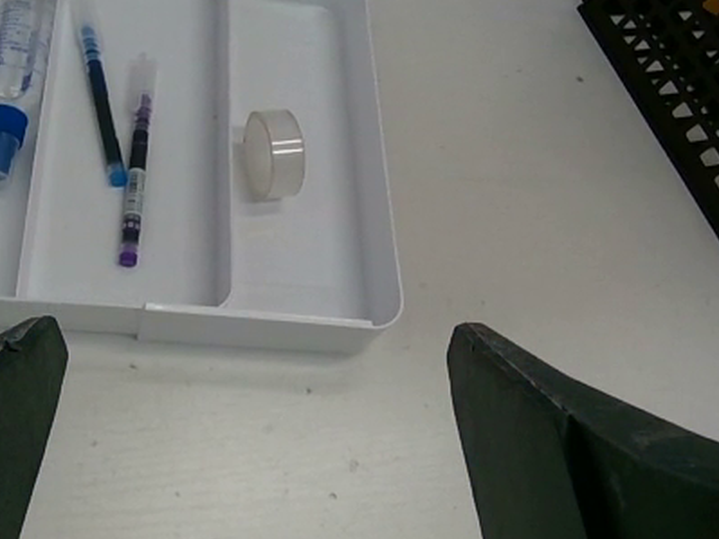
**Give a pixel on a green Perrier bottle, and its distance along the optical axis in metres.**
I don't see any green Perrier bottle in this image.

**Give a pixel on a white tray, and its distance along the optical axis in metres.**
column 292, row 328, 0.359 m

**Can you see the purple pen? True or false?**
True.

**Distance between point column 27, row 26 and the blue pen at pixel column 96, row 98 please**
0.054 m.

